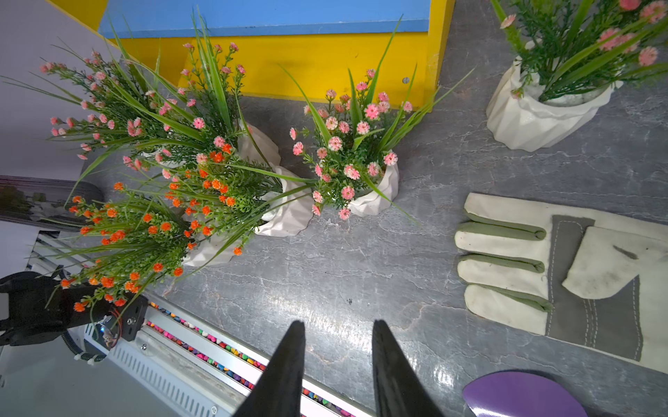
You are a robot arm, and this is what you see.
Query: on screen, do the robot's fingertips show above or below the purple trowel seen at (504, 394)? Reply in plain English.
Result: In the camera image, the robot's fingertips are above the purple trowel seen at (504, 394).
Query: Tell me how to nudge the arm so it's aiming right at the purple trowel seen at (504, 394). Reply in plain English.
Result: You'd go 177 mm right and 193 mm down.
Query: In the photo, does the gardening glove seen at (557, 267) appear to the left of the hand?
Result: no
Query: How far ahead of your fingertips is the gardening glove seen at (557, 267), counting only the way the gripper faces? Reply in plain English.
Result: The gardening glove seen at (557, 267): 134 mm.
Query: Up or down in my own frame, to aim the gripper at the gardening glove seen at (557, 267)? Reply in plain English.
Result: Move down.
